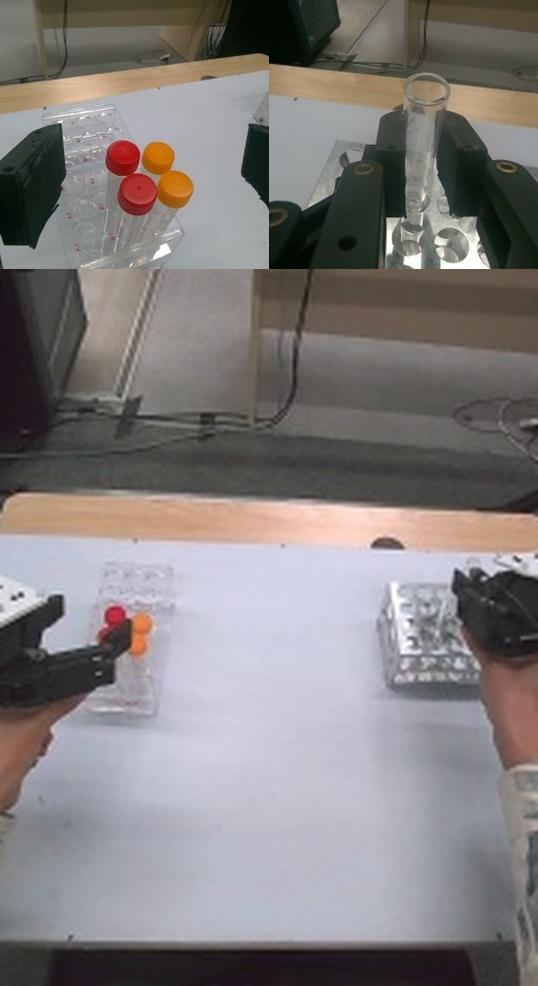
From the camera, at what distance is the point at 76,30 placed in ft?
7.308

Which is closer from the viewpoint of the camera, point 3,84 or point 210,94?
point 210,94

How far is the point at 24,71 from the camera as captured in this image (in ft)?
5.371

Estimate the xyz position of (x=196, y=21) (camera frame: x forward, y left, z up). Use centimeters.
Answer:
(172.0, -43.8, 79.5)

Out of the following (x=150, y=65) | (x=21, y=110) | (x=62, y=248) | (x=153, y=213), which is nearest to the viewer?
(x=153, y=213)

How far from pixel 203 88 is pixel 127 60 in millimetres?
1587

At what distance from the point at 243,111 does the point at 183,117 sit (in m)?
0.117

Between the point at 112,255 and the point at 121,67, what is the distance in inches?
70.35

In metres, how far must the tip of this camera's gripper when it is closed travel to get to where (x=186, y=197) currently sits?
0.051

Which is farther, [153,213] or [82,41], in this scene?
[82,41]

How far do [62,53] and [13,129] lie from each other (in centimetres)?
164.6

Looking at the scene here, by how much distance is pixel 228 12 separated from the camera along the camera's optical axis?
5.599 feet

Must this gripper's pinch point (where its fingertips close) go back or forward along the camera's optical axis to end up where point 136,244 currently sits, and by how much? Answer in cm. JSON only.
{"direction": "forward", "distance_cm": 5.4}

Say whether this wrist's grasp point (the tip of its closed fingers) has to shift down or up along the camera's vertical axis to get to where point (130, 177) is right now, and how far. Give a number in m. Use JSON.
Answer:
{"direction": "down", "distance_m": 0.022}

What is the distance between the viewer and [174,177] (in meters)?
0.148

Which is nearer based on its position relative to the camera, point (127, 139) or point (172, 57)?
point (127, 139)

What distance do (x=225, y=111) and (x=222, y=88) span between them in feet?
0.231

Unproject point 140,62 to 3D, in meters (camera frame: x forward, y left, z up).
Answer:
(1.947, -0.049, 0.578)

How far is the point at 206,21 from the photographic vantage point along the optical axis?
1.703 m

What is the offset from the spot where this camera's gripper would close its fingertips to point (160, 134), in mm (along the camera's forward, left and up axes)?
(240, -31, 1)

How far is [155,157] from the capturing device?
0.517 feet

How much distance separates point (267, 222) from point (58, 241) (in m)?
0.225

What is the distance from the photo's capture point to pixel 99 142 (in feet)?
0.759

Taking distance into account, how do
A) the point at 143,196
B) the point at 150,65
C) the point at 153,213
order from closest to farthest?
the point at 143,196, the point at 153,213, the point at 150,65

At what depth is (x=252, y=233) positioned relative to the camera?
0.856 ft

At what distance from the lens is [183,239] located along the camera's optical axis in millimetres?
246

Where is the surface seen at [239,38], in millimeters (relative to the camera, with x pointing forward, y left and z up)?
(1406, -602, 551)
